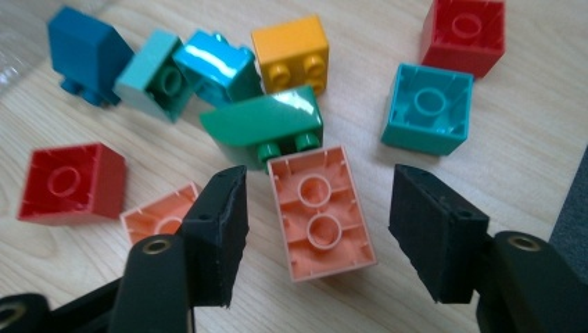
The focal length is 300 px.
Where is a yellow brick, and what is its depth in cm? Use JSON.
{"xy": [290, 49], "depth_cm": 12.9}
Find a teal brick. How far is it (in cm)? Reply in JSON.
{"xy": [429, 107], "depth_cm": 13.5}
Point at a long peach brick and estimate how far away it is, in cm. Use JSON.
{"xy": [319, 211], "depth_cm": 11.9}
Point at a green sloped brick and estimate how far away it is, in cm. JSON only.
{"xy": [268, 125], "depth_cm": 11.8}
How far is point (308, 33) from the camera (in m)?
0.131
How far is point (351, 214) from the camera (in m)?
0.118
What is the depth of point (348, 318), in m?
0.121
